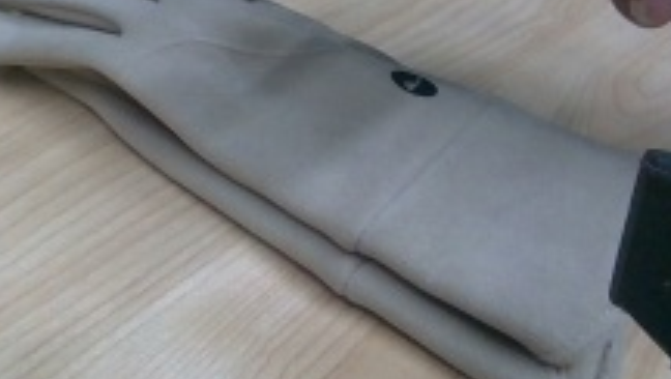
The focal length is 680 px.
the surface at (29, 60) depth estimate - 23.0cm
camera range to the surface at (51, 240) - 18.0cm
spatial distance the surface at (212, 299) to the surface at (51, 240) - 5.0cm
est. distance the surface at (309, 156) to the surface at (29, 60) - 11.5cm
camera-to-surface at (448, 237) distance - 17.6cm
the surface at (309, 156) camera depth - 19.8cm
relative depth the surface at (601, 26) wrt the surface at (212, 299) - 17.1cm
